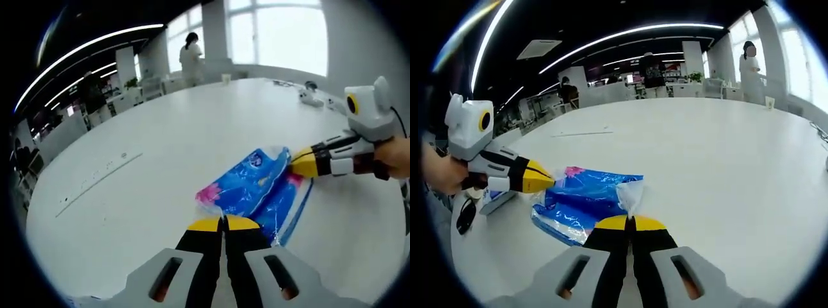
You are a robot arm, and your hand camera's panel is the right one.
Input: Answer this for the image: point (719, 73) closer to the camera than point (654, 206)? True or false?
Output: False.
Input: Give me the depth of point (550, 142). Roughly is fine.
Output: 0.4 metres.
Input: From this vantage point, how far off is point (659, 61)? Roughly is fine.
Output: 2.0 metres.
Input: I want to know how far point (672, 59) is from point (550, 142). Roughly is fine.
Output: 5.6 metres.
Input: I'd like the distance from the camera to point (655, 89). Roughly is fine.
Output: 2.4 metres.
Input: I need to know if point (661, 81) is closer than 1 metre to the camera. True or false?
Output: False.
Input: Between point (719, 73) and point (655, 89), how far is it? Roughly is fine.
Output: 3.2 metres.
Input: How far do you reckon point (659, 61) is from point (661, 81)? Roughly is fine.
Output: 0.4 metres.
